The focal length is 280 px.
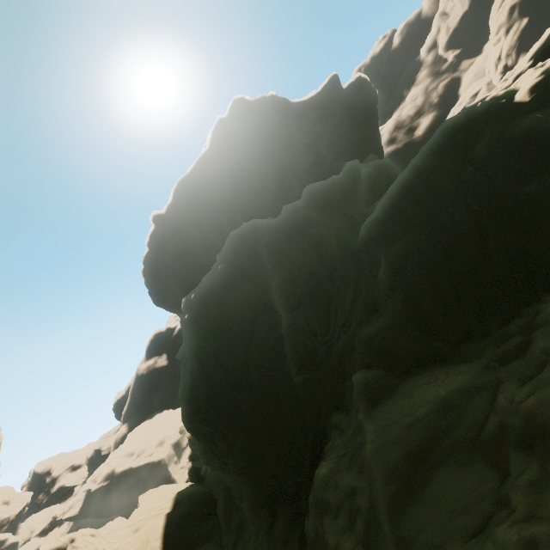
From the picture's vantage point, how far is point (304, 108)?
40.7 m

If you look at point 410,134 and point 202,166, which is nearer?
point 202,166

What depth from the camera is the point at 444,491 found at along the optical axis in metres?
8.67

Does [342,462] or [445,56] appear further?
[445,56]

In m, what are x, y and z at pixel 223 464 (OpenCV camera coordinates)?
(-3.71, 13.76, 19.97)

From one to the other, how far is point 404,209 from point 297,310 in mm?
8509

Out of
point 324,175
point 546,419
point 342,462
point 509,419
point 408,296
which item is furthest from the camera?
point 324,175

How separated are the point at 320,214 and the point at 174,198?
27.3m

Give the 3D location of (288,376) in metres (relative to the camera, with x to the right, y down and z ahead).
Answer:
(0.90, 6.90, 18.64)

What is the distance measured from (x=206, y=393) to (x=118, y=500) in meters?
73.7

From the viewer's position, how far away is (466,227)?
1405 centimetres

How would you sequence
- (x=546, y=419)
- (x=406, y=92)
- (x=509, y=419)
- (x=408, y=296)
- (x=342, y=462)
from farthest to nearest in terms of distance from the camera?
(x=406, y=92) → (x=408, y=296) → (x=342, y=462) → (x=509, y=419) → (x=546, y=419)

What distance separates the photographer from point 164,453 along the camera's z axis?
65812mm

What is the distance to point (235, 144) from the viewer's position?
36.8 metres

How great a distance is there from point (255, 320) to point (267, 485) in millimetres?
10832

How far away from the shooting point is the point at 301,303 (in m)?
17.0

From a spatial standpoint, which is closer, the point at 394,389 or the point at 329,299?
the point at 394,389

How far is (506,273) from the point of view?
12.9 meters

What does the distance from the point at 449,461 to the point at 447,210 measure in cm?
1186

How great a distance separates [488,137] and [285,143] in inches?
1085

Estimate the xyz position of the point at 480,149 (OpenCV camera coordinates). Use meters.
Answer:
(10.17, -6.18, 13.59)

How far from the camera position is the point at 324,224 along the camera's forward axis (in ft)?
62.3

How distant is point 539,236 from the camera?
12.5 meters
